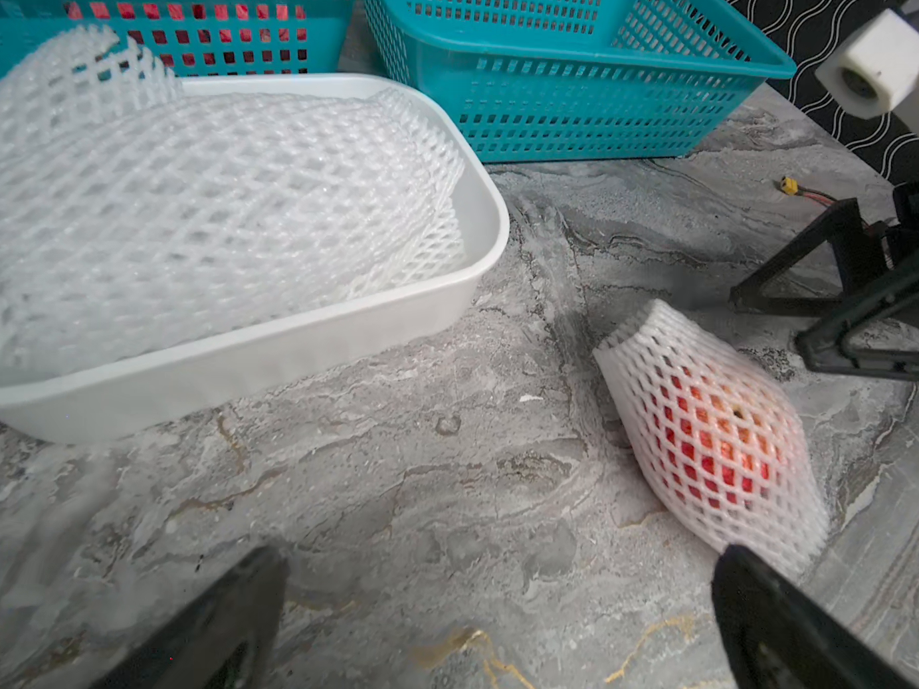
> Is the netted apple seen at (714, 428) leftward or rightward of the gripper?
right
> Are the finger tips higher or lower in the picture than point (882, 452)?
lower
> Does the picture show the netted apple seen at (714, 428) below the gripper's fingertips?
no
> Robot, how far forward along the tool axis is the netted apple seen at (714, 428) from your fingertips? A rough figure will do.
10cm
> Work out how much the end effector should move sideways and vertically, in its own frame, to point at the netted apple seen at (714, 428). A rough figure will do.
10cm to the right and 4cm down
